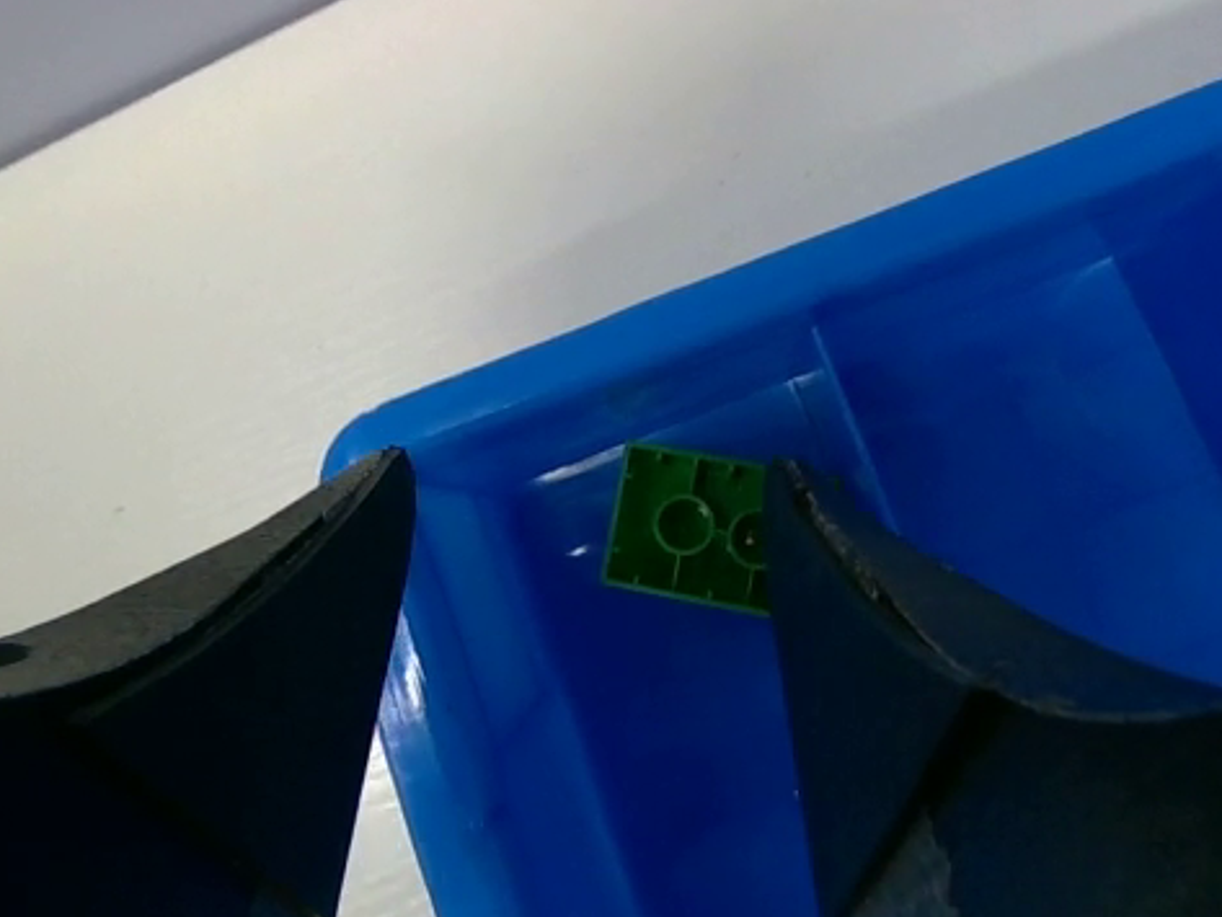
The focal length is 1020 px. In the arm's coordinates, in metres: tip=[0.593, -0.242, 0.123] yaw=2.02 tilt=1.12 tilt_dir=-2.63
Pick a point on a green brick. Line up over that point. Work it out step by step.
Green brick: pixel (688, 528)
Spot straight below the gripper: (639, 513)
Offset right in the image ≈ 0.011 m
Offset up in the image ≈ -0.003 m
Image right, in the arm's axes = (cos(yaw), sin(yaw)) = (cos(2.02), sin(2.02)) = (-0.434, 0.901)
Image up, in the arm's axes = (-sin(yaw), cos(yaw)) = (-0.901, -0.434)
Move = offset right * image right + offset up * image up = 0.011 * (-0.434, 0.901) + (-0.003) * (-0.901, -0.434) = (-0.002, 0.011) m
Target = tip + move = (0.593, -0.242) + (-0.002, 0.011) = (0.591, -0.231) m
Length of the move = sqrt((-0.002)^2 + 0.011^2) = 0.011 m
Lined up before moving (within 0.02 m)? 0.011 < 0.02, so yes
